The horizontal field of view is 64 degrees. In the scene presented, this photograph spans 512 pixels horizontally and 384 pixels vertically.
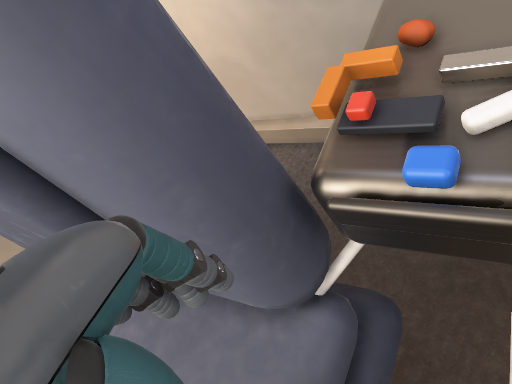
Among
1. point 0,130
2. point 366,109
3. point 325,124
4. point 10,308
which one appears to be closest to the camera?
point 10,308

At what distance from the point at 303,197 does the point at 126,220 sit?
0.557 metres

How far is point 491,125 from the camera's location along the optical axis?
0.456 metres

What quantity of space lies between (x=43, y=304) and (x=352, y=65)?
57.0 centimetres

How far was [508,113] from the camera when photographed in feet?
1.463

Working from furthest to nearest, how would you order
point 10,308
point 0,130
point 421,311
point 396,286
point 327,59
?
point 327,59, point 396,286, point 421,311, point 0,130, point 10,308

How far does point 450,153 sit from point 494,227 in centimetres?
8.8

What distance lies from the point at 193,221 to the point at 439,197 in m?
0.294

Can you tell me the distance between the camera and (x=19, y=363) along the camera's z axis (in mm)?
75

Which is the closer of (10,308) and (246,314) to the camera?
(10,308)

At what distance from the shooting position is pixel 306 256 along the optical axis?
66.7 centimetres

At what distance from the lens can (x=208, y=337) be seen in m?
0.809

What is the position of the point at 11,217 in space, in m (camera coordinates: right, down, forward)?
(-0.356, 0.037, 0.600)

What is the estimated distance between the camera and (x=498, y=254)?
1.654ft

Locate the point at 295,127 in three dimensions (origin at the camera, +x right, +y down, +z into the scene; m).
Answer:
(0.210, -0.344, 2.197)

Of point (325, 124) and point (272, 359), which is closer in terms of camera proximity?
point (272, 359)

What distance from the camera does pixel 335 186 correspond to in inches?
21.62

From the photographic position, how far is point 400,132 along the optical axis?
51.5cm

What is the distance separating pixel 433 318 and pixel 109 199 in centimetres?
129.7

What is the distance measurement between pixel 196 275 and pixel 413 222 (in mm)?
345

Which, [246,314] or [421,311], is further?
[421,311]

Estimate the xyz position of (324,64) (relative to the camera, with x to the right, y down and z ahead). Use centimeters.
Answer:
(30.4, -56.5, 182.8)

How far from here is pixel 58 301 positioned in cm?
9.0
